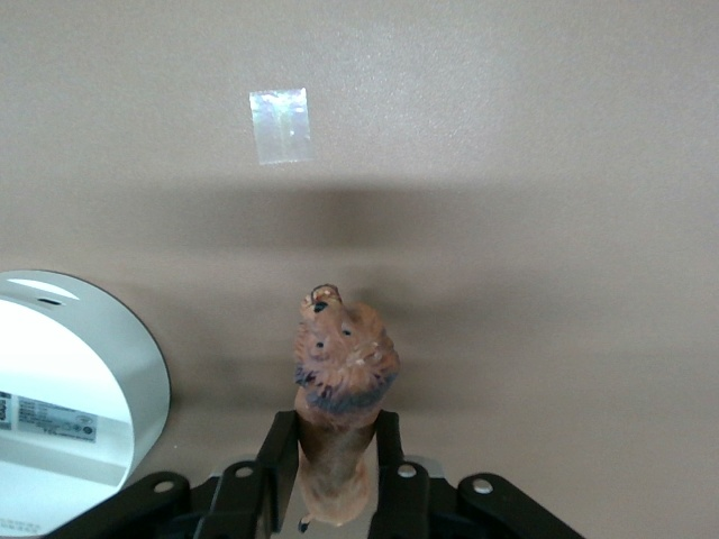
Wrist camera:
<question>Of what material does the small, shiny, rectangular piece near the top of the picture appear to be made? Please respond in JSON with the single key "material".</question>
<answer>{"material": "plastic"}</answer>
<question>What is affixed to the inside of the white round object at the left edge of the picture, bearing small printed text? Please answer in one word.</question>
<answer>Label</answer>
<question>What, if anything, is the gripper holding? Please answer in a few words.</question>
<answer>A toy lion figurine</answer>
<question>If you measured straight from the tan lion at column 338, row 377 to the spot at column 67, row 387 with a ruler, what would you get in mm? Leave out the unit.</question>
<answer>128</answer>
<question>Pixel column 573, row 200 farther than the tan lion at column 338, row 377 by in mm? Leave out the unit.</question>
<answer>67</answer>
